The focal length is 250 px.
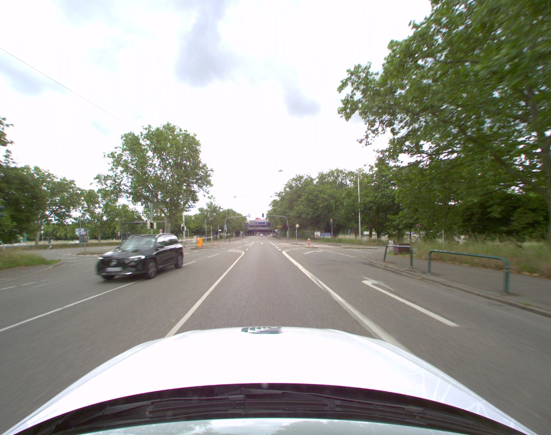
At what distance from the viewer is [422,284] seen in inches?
297

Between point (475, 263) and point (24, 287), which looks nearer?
point (24, 287)

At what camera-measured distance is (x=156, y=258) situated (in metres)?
9.07

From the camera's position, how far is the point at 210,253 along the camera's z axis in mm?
19961

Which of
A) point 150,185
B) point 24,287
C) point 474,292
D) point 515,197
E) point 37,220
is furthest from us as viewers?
point 150,185

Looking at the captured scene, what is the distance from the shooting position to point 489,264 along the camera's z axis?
10004 millimetres

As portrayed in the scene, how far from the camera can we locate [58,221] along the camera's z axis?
45.3 meters

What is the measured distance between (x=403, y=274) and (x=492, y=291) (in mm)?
3156

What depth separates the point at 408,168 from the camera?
1537 centimetres

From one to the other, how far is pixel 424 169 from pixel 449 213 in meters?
7.88

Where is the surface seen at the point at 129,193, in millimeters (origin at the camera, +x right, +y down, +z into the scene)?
(-18270, -2948, 29711)

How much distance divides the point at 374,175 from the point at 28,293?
42.2 metres

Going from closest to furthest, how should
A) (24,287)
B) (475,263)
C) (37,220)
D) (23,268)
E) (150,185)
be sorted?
(24,287) < (475,263) < (23,268) < (37,220) < (150,185)

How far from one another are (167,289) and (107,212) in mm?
57238

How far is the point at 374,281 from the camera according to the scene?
7947mm

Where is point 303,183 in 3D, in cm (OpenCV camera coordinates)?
(670, -816, 6195)

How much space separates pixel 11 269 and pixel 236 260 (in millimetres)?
11793

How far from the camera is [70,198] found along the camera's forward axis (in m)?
42.7

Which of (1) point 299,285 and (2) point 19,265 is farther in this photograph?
(2) point 19,265

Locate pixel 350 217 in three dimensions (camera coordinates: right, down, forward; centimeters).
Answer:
(1418, 8, 4896)

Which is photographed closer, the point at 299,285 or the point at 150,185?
the point at 299,285

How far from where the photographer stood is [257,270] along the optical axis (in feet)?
33.4

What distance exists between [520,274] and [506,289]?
2.85 meters
